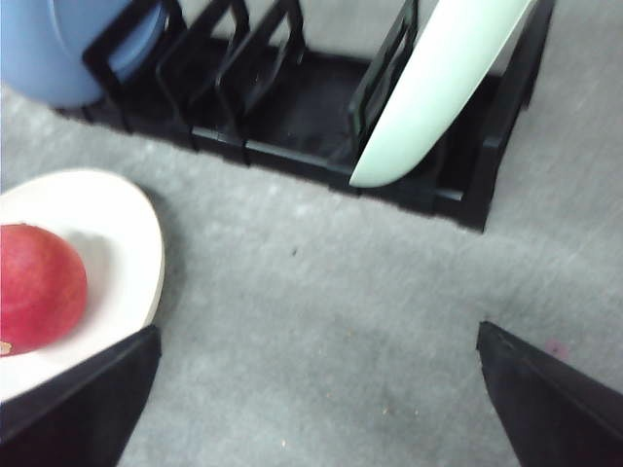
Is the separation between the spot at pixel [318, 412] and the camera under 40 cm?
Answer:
Yes
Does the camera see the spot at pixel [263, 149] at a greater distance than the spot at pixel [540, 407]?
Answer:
Yes
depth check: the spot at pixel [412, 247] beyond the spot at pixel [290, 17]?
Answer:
No
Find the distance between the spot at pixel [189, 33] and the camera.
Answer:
30.7 cm
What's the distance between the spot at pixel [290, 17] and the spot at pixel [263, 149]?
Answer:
10.3 cm
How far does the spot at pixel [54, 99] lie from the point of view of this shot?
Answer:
33.7 cm
